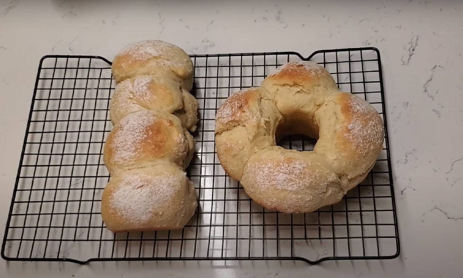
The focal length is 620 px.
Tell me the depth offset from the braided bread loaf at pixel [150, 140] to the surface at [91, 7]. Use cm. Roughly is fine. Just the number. 20
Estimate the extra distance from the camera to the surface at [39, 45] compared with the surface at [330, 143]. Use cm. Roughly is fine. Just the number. 19
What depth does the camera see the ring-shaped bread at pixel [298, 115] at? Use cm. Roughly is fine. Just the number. 70
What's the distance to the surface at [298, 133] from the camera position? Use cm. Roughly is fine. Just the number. 74
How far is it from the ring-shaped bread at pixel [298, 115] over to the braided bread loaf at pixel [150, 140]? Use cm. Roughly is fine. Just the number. 17
